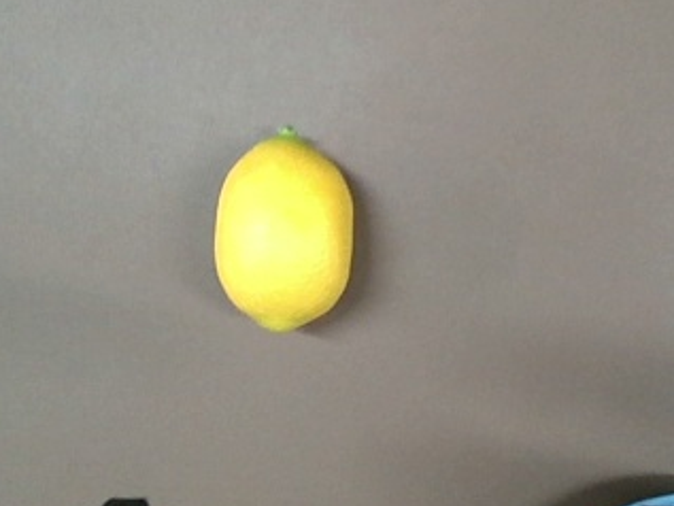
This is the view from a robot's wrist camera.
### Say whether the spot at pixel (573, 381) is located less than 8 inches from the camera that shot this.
no

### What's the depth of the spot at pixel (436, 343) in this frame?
Around 16.0 inches.

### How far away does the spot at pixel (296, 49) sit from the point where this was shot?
16.2 inches or so.

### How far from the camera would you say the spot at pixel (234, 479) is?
It's roughly 16.7 inches from the lens.

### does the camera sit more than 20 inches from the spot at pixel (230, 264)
no

